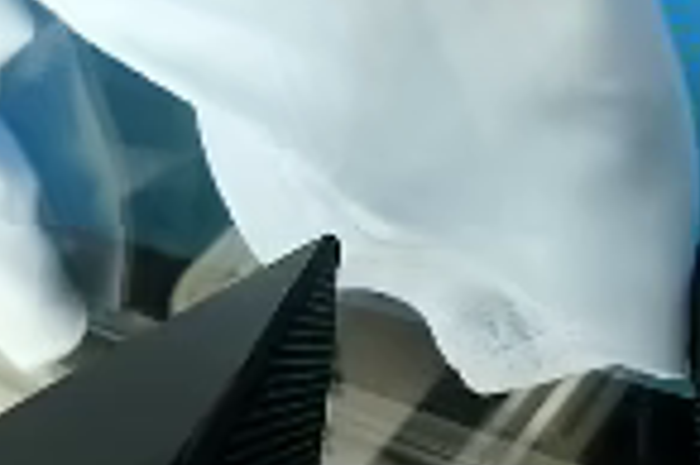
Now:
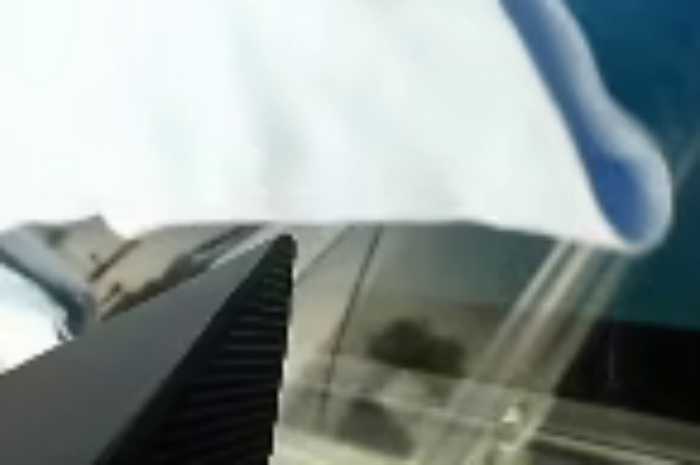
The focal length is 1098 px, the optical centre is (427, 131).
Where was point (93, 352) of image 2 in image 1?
on the gripper
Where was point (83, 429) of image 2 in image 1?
on the gripper
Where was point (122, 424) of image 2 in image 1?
on the gripper
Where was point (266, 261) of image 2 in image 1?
on the gripper
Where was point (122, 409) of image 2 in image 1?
on the gripper
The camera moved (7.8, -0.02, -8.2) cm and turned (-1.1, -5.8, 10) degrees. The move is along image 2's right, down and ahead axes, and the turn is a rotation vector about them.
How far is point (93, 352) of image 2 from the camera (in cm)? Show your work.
Match in image 1: it moves with the camera, so can't triangulate
Estimated depth ≈ 12.9 cm
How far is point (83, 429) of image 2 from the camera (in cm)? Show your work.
Match in image 1: it moves with the camera, so can't triangulate
Estimated depth ≈ 11.3 cm
